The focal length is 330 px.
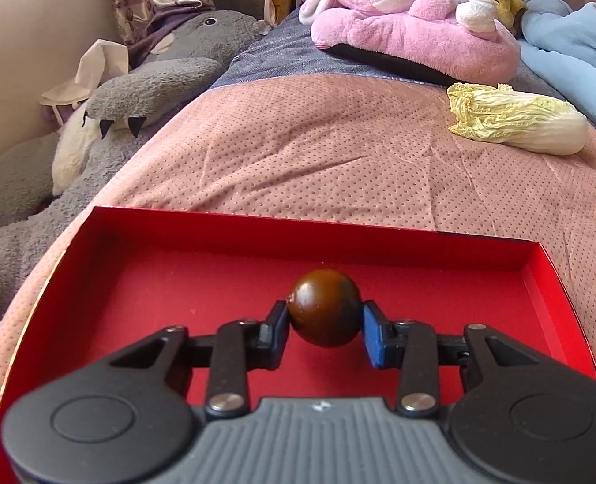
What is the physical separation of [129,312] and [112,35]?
134.8 centimetres

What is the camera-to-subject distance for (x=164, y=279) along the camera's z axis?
0.201 metres

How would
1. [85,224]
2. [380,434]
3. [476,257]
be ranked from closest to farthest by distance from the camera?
[380,434]
[85,224]
[476,257]

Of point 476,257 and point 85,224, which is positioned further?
point 476,257

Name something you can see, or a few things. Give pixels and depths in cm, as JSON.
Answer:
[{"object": "pink plush toy", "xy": [411, 14], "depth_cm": 40.1}, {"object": "shallow red tray", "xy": [238, 229], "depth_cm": 20.5}, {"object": "grey plush toy", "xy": [163, 76], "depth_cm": 63.1}, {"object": "dark brown round fruit", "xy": [323, 307], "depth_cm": 13.6}]

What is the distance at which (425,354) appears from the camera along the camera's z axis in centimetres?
8.0

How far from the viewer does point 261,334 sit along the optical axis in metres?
0.106

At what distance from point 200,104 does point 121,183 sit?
0.202 metres

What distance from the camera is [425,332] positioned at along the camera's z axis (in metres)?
0.097

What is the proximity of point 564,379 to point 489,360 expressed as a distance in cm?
2.1

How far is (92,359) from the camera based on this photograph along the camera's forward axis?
158 millimetres

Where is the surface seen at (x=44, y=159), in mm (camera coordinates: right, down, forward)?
(-685, -207, 664)

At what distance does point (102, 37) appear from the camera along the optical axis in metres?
0.936

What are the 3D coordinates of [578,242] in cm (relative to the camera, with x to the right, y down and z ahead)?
(27.5, 0.4, 23.7)

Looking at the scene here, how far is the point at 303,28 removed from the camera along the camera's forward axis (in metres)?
0.629

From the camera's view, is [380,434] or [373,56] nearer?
[380,434]

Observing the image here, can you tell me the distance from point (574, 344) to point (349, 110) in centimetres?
32.2

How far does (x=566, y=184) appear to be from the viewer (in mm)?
281
